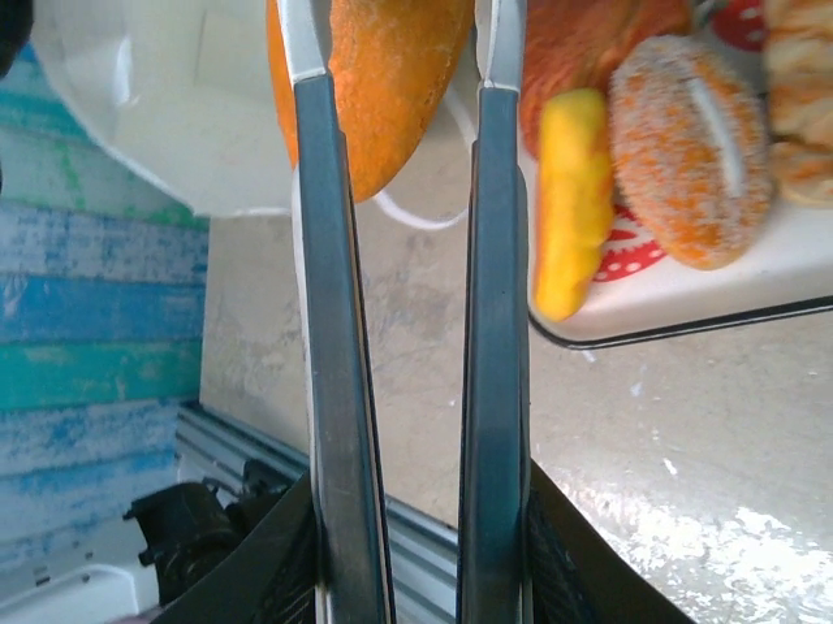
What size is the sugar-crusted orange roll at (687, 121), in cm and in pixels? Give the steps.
True size ≈ 10.8 cm
Edge pixels: (680, 37), (701, 269)
Apparent size = √((701 − 680)² + (269 − 37)²) = 233 px
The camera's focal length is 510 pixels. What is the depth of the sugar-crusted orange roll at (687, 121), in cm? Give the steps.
Depth = focal length × true size ÷ apparent size = 510 × 10.8 ÷ 233 = 23.6 cm
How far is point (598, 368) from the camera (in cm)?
30.5
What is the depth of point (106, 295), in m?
0.66
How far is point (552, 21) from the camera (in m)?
0.28
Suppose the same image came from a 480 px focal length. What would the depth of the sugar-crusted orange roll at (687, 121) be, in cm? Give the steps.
Depth = focal length × true size ÷ apparent size = 480 × 10.8 ÷ 233 = 22.2 cm
